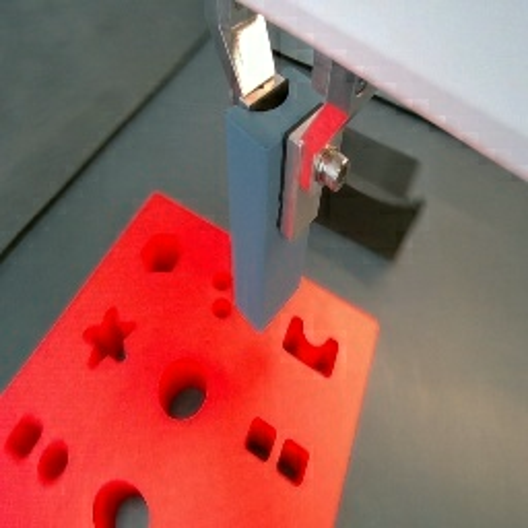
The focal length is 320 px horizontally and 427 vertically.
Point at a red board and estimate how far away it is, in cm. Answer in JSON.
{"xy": [91, 421], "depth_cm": 21.8}
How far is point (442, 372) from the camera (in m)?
0.311
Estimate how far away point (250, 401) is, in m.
0.234
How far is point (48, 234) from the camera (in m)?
0.343
